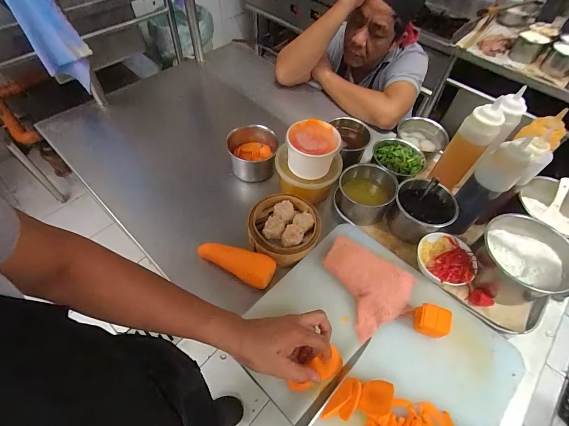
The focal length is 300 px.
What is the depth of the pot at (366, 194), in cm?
66.8
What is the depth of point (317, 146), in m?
0.59
